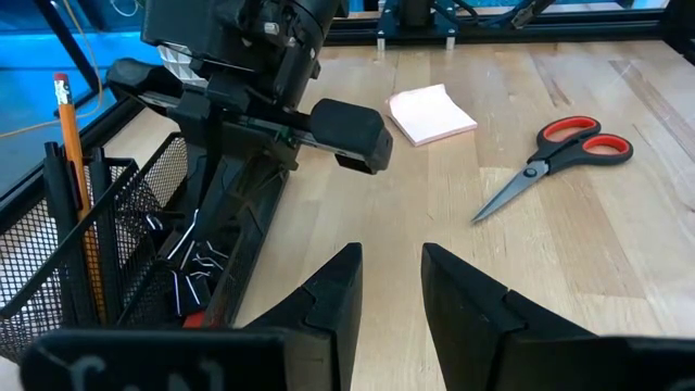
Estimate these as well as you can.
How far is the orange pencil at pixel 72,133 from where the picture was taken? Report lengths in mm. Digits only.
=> 208
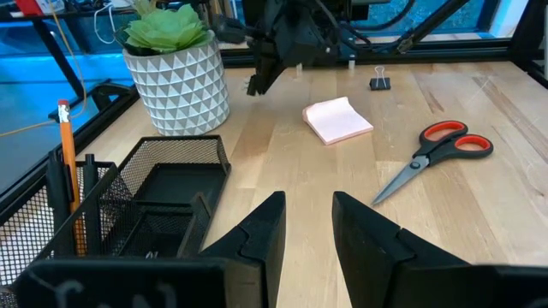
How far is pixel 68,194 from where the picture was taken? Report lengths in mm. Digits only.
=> 214
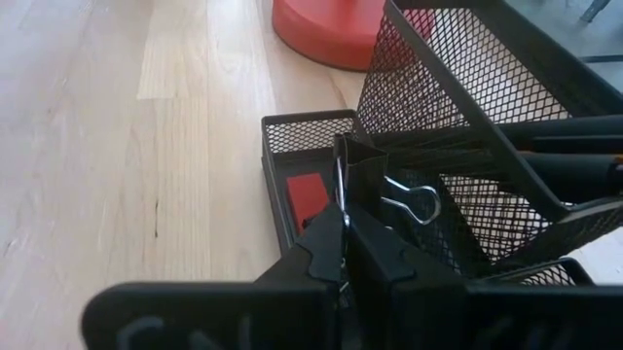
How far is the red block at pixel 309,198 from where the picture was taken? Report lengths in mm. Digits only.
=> 165
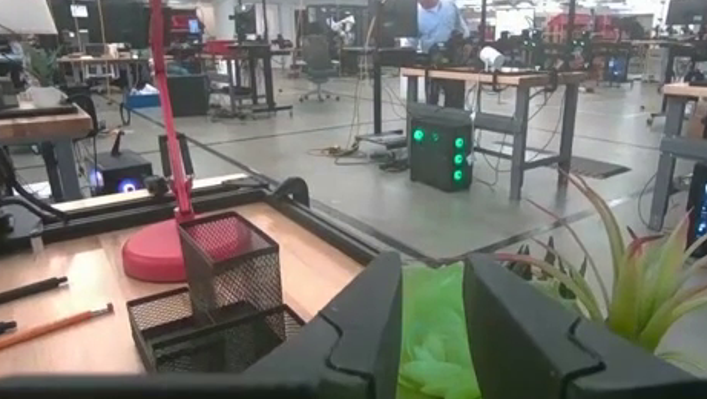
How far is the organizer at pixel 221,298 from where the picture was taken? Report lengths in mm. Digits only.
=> 404
